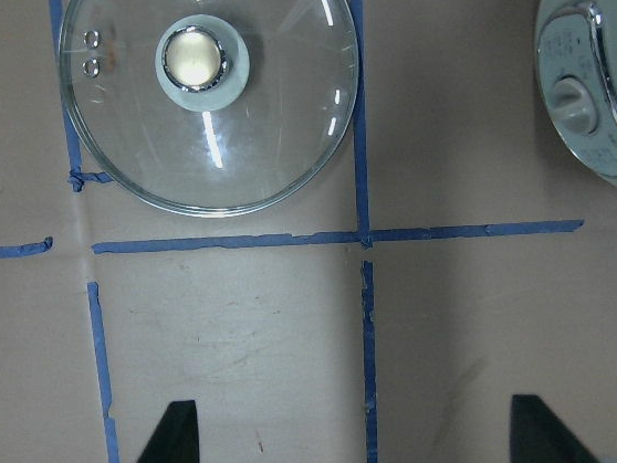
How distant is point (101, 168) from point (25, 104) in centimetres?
8.0

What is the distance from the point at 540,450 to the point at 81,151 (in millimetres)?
414

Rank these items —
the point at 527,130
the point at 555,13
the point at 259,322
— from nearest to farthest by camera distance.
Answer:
1. the point at 555,13
2. the point at 527,130
3. the point at 259,322

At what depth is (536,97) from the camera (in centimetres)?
41.7

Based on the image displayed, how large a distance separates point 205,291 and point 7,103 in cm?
22.9

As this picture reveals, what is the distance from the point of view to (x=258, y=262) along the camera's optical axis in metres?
0.448

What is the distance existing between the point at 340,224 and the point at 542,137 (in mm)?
183

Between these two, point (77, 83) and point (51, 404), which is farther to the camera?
point (51, 404)

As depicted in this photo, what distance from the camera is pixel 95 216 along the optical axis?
1.455 ft

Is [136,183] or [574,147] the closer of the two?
[574,147]

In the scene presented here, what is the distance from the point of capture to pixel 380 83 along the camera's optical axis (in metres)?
0.418

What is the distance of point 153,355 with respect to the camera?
1.526ft

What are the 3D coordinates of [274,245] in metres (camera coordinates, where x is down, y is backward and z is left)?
(0.012, -0.445, 0.029)

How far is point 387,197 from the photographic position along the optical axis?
0.435 metres

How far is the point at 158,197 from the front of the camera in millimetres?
439

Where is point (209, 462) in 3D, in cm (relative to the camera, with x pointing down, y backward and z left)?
(21.7, -48.4, 9.3)

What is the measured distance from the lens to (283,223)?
0.441m

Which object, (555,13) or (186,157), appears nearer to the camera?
(555,13)

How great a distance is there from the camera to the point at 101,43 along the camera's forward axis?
417mm

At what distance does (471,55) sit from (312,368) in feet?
0.987

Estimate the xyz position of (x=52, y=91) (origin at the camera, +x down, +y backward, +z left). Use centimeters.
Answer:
(-11.7, -42.5, 21.3)

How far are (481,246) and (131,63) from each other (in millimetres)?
332

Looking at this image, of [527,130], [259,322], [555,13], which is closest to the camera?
[555,13]
